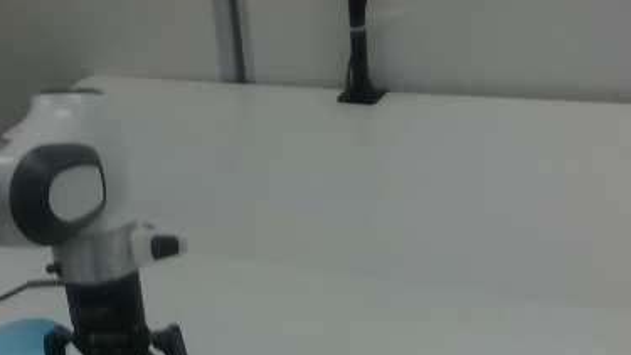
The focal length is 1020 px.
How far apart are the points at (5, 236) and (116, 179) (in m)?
0.128
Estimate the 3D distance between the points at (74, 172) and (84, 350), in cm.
22.1
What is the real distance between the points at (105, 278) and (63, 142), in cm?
14.9
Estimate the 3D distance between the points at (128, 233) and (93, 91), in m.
0.136
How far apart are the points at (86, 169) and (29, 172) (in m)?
0.059
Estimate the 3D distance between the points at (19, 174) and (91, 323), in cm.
19.2
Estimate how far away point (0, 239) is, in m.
0.889
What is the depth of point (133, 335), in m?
1.010
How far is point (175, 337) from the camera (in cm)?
101.3
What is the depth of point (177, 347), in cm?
101.8
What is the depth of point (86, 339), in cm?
102.8
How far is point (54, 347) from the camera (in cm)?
104.1
